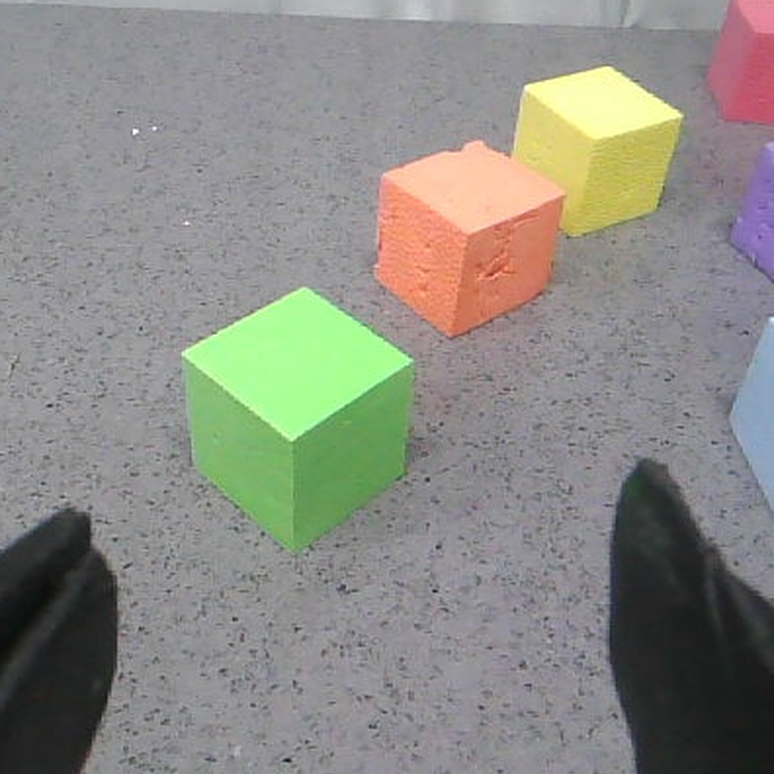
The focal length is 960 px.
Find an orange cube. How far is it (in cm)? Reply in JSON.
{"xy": [468, 217], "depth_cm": 42.0}
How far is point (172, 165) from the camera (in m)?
0.555
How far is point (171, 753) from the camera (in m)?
0.299
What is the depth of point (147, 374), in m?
0.424
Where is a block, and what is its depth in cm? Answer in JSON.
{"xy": [298, 395], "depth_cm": 33.0}
